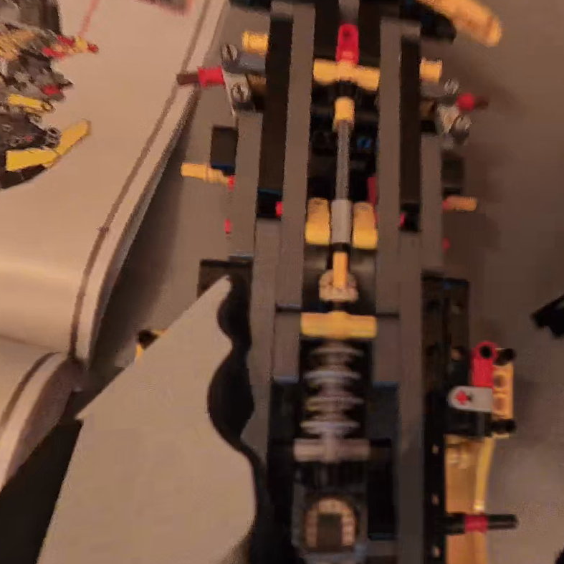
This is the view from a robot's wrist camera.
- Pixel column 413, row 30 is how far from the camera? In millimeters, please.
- Roughly 225 mm
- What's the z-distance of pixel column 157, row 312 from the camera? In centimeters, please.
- Roughly 25.7 cm
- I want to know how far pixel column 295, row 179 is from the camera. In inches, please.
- Roughly 8.1 in
